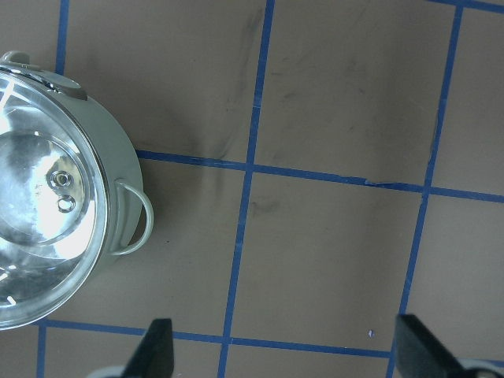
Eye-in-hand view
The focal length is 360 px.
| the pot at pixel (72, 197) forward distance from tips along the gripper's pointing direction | 0.23 m |
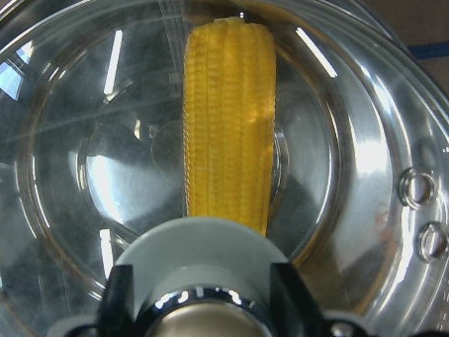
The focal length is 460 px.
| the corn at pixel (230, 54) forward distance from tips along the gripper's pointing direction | 0.08 m |
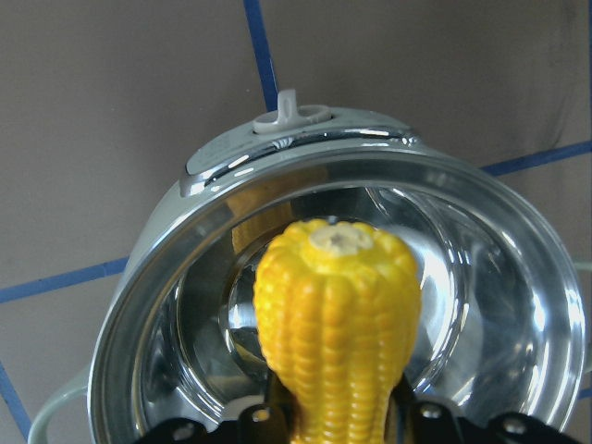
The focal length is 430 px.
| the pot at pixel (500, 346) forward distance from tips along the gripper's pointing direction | 0.08 m |
